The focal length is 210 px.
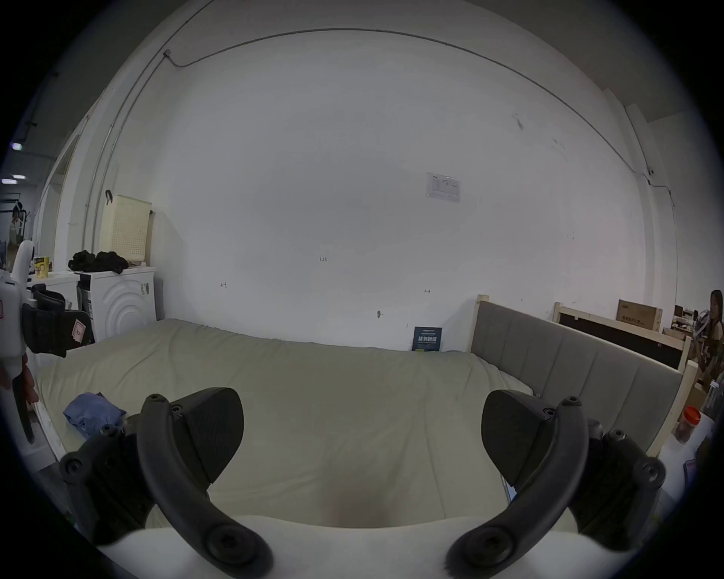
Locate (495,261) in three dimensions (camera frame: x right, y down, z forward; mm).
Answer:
(856, -187, 1203)

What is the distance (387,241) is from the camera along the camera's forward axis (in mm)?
1186

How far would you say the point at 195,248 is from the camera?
3.811 feet

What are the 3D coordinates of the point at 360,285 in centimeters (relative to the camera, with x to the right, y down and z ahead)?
(-1.1, -2.8, 121.0)

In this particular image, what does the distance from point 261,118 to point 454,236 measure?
1531mm

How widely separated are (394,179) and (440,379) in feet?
3.568

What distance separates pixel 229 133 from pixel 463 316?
206.0 centimetres

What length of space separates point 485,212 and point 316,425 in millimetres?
1422

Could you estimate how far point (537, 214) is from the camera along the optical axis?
45.76 inches

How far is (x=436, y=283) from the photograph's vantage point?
47.88 inches

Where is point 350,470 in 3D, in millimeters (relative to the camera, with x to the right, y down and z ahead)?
(-25, 401, 367)

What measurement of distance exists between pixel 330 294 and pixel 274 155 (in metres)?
0.958

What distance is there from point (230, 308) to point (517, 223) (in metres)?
1.994

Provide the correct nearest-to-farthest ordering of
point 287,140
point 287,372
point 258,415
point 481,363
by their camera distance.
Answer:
point 258,415 < point 287,372 < point 481,363 < point 287,140

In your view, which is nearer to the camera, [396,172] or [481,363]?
[481,363]

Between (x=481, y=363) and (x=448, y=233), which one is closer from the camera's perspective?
(x=481, y=363)

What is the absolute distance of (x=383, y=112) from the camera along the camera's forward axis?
1082mm

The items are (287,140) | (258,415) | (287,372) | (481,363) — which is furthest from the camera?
(287,140)

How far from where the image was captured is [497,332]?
0.914 meters

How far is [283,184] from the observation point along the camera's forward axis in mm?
1136

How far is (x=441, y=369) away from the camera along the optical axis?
903mm

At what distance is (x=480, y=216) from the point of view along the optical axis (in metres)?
1.171

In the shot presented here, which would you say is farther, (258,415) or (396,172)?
(396,172)
